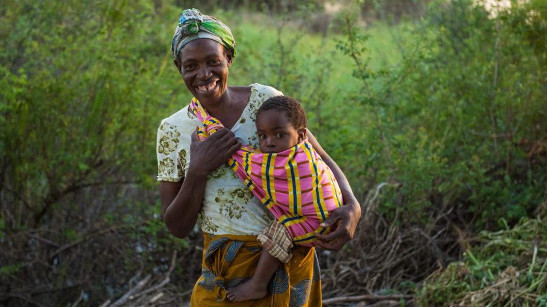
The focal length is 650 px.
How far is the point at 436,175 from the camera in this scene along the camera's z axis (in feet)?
14.7

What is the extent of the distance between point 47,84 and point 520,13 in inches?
136

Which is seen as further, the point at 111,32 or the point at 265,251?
the point at 111,32

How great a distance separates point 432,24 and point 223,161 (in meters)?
3.70

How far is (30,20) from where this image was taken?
5105 millimetres

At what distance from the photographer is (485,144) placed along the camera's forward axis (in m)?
4.82

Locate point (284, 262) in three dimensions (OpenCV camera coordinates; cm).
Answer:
(4, 37, 219)

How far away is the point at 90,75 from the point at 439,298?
107 inches

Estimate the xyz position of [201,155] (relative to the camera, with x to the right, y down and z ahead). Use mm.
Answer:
(-236, 7, 2141)

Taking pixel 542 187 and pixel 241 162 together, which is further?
pixel 542 187

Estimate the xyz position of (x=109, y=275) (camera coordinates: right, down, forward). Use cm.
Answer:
(-118, 88, 473)

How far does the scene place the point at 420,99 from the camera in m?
4.84

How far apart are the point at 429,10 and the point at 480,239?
1850 millimetres

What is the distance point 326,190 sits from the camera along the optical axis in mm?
2166

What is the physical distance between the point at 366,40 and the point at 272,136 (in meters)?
2.40

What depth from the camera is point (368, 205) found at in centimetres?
444

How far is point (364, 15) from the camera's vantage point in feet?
35.2

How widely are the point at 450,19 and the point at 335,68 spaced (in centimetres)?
194

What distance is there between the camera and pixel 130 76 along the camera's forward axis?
4.66 meters

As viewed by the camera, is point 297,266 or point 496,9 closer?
point 297,266

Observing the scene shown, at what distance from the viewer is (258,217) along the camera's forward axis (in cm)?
221
